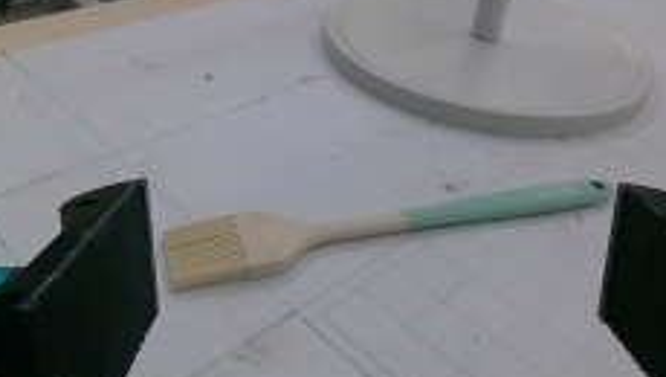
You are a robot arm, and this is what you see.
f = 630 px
The surface at <644, 131> sits 35 centimeters from the camera.
Between the surface at <224, 352> and the surface at <195, 7>, the more distant from the lens is the surface at <195, 7>.
The actual distance between the surface at <212, 303> and the surface at <224, 352> is close to 2 centimeters.
